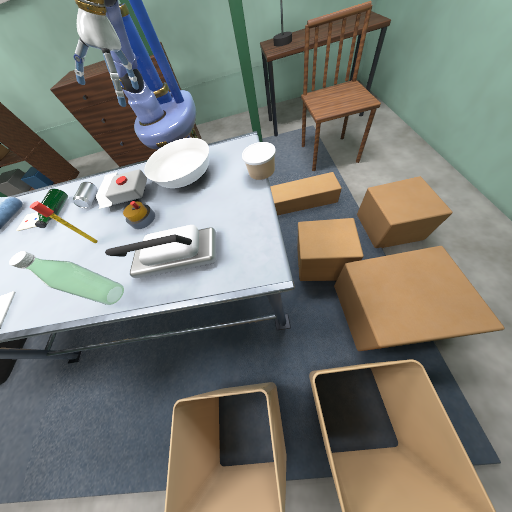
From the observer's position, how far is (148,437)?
3.521 ft

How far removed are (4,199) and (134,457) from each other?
1.50 metres

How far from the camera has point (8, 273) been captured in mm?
725

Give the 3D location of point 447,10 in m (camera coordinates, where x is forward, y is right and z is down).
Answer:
(1.454, 1.490, -1.910)

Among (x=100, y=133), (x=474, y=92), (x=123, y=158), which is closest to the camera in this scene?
(x=474, y=92)

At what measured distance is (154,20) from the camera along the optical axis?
6.707 ft

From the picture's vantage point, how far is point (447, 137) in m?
1.64

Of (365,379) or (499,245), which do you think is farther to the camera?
(499,245)

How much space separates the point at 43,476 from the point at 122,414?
49.6cm

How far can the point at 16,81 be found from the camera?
2.31m

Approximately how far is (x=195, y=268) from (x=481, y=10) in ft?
8.21

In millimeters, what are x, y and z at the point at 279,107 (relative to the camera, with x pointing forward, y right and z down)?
(2718, 342, -2159)

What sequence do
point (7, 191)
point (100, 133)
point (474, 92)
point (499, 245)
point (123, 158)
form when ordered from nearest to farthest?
point (499, 245), point (474, 92), point (100, 133), point (123, 158), point (7, 191)

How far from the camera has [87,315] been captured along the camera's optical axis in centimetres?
56.7

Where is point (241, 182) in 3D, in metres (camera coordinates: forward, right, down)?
(0.739, -0.057, -0.291)

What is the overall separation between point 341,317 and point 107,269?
48.96 inches

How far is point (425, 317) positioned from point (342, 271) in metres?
0.40

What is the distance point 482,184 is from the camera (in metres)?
1.45

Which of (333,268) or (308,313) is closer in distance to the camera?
(333,268)

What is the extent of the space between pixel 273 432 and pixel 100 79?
2.90 m

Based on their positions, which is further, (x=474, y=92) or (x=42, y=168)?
(x=42, y=168)

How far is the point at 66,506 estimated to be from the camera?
1008 mm

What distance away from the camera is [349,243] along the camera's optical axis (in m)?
1.07
